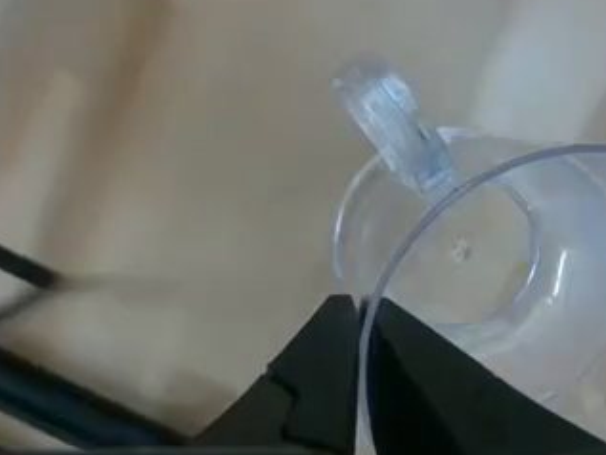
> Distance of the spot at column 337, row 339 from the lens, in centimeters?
8.5 cm.
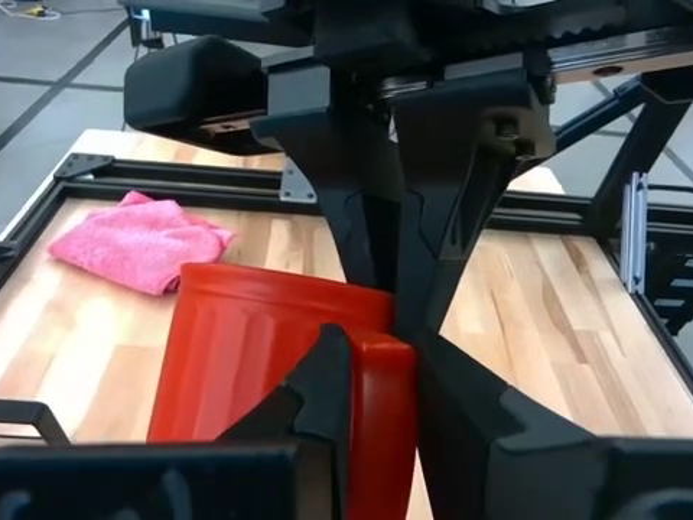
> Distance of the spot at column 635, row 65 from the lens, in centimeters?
11.4 cm.
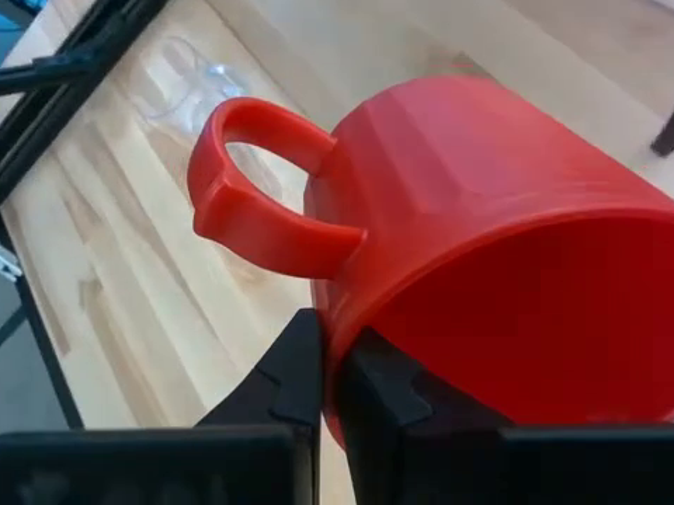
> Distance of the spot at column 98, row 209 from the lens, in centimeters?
47.7 cm.
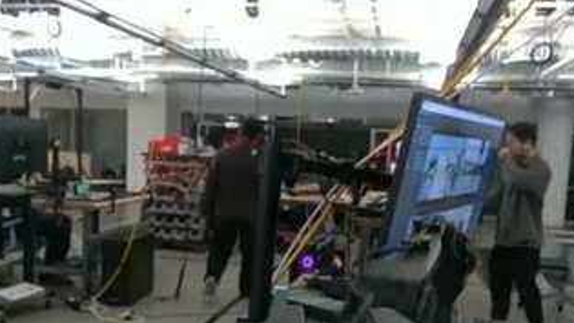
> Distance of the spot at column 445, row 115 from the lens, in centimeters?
121.3 cm.
